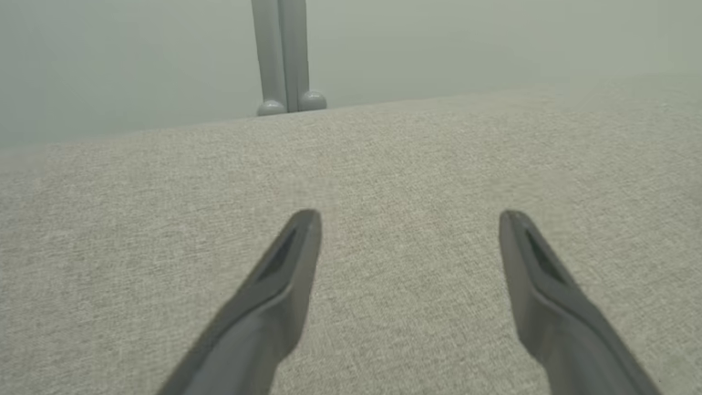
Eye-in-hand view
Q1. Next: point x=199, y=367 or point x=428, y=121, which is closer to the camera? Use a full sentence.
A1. The nearer to the camera, of point x=199, y=367 and point x=428, y=121, is point x=199, y=367.

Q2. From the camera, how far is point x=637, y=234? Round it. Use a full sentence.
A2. As far as I can tell, point x=637, y=234 is 0.22m from the camera.

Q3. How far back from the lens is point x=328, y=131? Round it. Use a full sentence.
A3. The depth at point x=328, y=131 is 0.31m.

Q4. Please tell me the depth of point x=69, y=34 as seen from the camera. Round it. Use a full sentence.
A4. In this image, the depth of point x=69, y=34 is roughly 0.53m.

